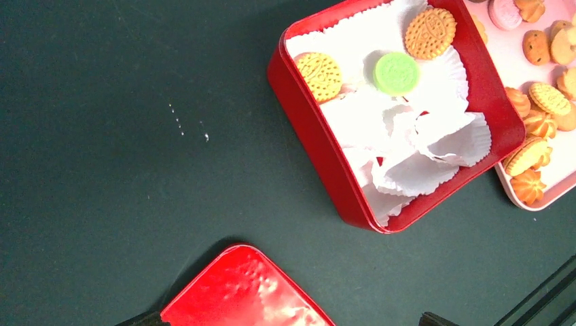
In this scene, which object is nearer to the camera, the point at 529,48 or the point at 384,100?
the point at 384,100

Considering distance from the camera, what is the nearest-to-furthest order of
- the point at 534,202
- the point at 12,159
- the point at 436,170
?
the point at 12,159
the point at 436,170
the point at 534,202

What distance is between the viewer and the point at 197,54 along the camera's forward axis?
0.857 ft

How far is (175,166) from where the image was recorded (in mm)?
248

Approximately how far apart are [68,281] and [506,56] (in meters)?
0.494

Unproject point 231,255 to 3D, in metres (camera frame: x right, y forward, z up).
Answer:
(-0.049, 0.246, -0.075)

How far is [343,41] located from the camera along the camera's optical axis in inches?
10.89

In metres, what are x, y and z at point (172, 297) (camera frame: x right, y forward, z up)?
(-0.096, 0.239, -0.107)

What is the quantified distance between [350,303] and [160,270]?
0.172m

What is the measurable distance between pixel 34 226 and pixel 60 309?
0.065m

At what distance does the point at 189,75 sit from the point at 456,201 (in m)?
0.297

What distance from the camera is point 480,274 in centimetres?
31.5

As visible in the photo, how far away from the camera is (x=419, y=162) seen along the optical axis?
28.8 centimetres

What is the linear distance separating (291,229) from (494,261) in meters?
0.233

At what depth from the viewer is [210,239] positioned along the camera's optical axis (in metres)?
0.250

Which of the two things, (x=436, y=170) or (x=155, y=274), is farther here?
(x=436, y=170)

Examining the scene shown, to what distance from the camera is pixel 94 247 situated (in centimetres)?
22.8

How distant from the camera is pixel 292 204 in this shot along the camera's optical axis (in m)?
0.270

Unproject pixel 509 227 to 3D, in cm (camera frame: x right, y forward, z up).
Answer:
(24.7, 33.0, -7.0)

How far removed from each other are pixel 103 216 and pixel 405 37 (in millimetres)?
325

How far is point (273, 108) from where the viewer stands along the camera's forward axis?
27.4 cm

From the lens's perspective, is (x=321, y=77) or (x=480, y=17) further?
(x=480, y=17)

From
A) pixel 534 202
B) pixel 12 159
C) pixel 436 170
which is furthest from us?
pixel 534 202
